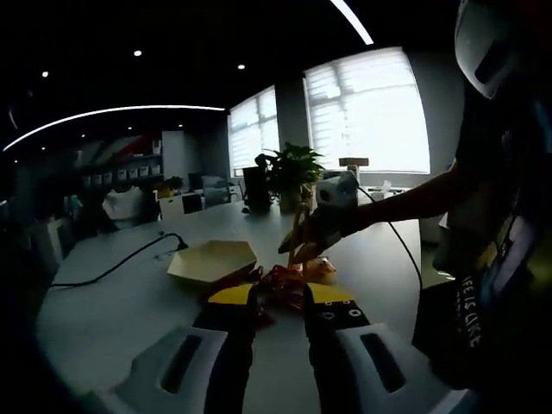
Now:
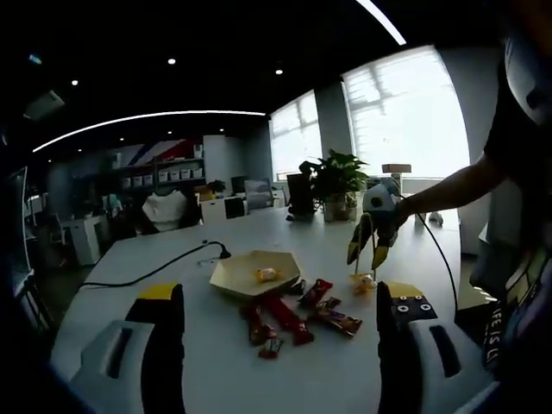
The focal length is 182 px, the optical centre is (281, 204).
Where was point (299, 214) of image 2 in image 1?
[255, 206]
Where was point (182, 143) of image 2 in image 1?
[140, 139]
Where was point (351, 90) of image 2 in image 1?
[312, 87]
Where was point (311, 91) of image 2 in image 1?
[272, 87]
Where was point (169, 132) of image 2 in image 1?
[129, 128]
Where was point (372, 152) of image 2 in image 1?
[330, 146]
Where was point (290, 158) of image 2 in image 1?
[247, 153]
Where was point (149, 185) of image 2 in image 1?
[109, 183]
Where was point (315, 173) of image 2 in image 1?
[270, 166]
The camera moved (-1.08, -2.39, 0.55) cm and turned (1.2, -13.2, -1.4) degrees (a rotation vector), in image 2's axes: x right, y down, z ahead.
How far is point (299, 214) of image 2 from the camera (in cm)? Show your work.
In image 1: (255, 206)
Lens distortion: small
With the camera's turn undone = (255, 206) rotated by (-1.2, 13.2, 1.4) degrees = (297, 210)
Shift in y = 210 - 214 = -4 px, too small to triangulate
Estimated depth: about 111.1 cm
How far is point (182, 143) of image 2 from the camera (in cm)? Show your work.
In image 1: (140, 139)
Lens distortion: too large to triangulate
Estimated depth: about 442.5 cm
